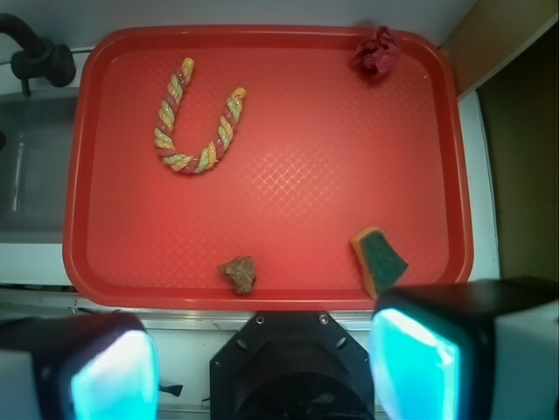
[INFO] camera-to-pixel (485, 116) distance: 32.3 centimeters.
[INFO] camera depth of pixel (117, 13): 29.2 centimeters.
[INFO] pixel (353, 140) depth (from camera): 31.0 centimeters.
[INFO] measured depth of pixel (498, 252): 31.1 centimeters.
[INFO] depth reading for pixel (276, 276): 29.5 centimeters.
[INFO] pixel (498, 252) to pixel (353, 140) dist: 21.1 centimeters.
